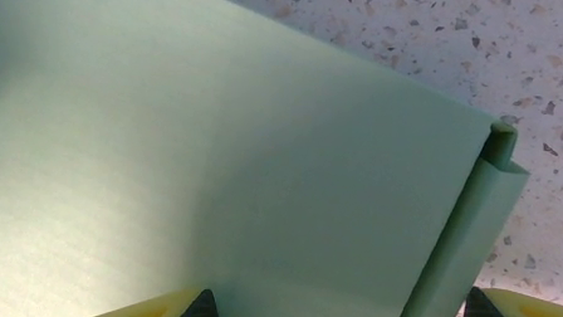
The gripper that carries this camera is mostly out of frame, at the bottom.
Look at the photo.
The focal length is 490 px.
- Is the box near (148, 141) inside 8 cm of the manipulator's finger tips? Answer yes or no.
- yes
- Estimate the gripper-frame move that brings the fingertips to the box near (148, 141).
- left: 3.6 cm, up: 3.0 cm, forward: 1.2 cm
